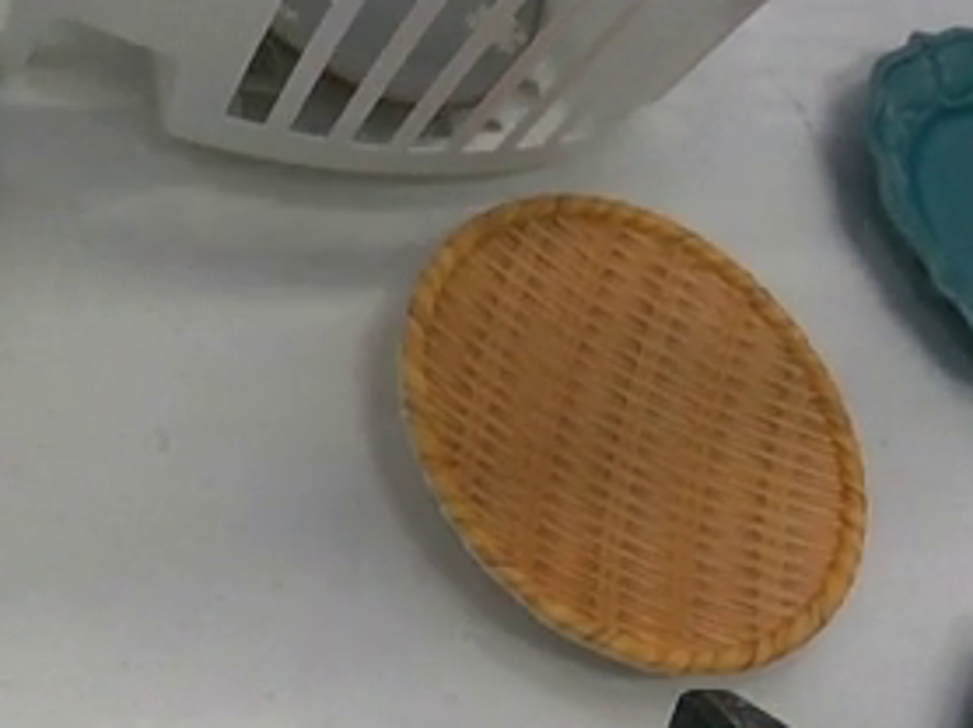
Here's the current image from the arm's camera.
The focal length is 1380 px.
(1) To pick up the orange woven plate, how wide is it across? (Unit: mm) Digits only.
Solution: 176
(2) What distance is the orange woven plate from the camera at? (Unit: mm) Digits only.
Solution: 474
